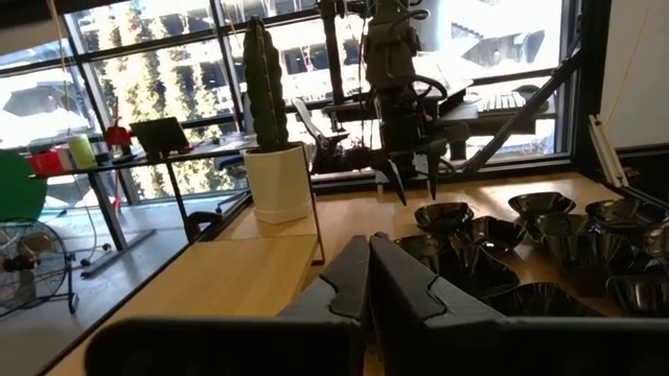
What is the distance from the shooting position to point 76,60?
305.0cm

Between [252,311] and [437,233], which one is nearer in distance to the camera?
[252,311]

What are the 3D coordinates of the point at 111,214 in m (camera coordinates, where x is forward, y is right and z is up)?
(2.330, -1.572, -0.164)

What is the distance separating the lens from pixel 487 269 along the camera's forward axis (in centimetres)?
38.7

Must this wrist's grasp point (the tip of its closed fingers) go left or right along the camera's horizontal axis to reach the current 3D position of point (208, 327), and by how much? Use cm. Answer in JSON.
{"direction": "left", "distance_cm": 2.3}

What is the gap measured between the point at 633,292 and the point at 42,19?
12.889 ft

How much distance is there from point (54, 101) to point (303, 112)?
2426 mm

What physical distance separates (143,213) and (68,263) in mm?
1355

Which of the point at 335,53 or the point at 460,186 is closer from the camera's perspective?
the point at 460,186

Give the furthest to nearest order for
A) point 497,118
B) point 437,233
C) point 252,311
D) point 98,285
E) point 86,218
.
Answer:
point 86,218, point 98,285, point 497,118, point 437,233, point 252,311

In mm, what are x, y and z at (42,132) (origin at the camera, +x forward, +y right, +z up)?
(3209, -2832, 565)

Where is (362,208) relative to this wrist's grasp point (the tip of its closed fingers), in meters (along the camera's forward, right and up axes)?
(0.566, 0.039, -0.016)

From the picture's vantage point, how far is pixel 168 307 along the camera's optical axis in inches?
15.06

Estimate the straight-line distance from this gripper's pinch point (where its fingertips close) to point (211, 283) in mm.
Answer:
357

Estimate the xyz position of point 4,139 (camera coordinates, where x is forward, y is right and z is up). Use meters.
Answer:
(3.221, -3.198, 0.496)

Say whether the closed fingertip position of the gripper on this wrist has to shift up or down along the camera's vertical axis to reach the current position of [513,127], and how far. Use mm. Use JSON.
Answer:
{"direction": "up", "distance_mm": 148}

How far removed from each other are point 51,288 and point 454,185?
2242mm

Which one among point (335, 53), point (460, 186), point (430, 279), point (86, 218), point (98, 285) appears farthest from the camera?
point (86, 218)

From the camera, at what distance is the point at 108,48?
10.033 ft

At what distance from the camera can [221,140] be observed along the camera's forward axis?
2.155 meters

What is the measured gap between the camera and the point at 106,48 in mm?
3058

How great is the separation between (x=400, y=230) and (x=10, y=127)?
165.71 inches

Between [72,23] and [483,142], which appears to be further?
[72,23]

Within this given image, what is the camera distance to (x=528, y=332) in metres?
0.033

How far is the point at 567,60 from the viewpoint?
634 millimetres

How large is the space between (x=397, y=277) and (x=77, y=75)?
13.115ft

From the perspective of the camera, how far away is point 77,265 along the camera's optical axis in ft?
7.261
